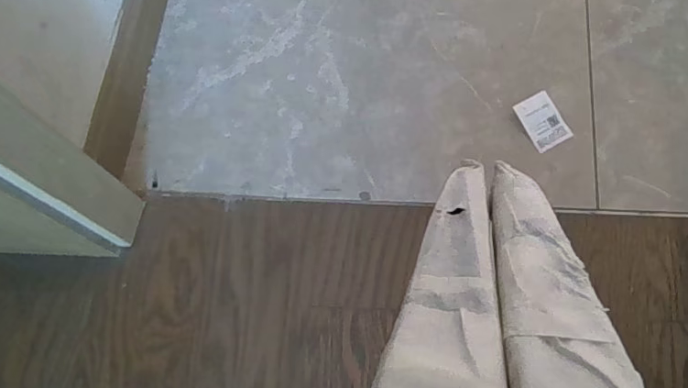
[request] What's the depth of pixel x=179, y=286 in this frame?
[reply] 73.6 centimeters.
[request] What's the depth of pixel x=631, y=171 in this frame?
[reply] 71.2 centimeters.
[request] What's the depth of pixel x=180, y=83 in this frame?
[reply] 86.3 centimeters.
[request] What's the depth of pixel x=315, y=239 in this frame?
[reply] 73.7 centimeters.
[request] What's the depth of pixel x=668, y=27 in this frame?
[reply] 78.5 centimeters.
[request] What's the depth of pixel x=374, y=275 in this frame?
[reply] 70.8 centimeters.
